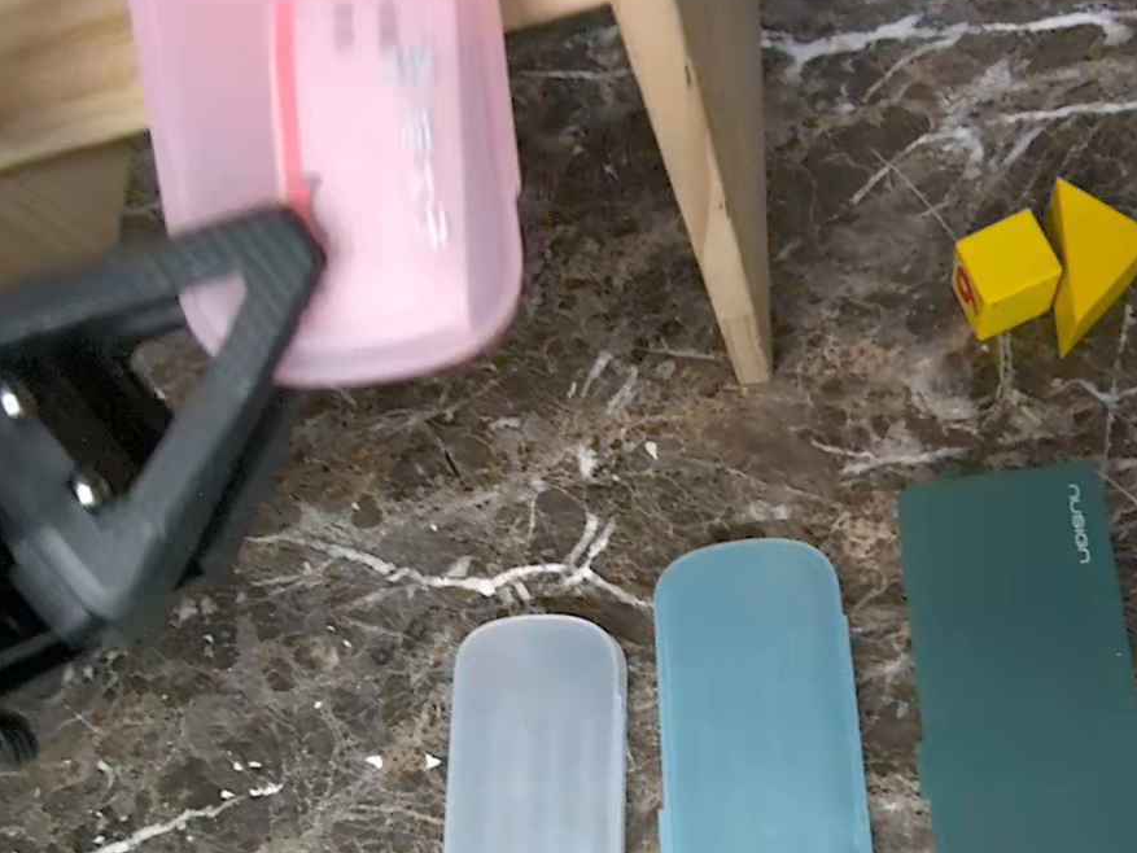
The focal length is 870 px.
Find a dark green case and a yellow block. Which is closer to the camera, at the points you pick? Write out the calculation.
Dark green case: pixel (1036, 778), depth: about 29.7 cm
Yellow block: pixel (1002, 259), depth: about 33.4 cm
Comparison: 29.7 < 33.4
Closer to the camera: dark green case
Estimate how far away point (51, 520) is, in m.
0.164
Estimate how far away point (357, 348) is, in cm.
17.5
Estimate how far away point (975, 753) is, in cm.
30.7
